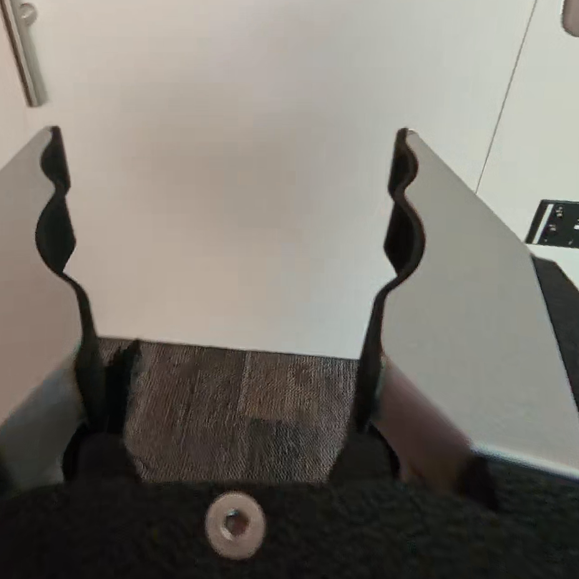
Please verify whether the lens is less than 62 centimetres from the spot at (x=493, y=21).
no
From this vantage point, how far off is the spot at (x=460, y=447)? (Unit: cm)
7.0 centimetres
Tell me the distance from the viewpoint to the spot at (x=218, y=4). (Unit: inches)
30.0 inches
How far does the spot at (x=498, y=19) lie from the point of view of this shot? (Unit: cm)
77.5 centimetres
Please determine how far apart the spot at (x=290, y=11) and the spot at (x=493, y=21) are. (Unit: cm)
32.6 centimetres
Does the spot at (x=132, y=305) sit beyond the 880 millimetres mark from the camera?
yes
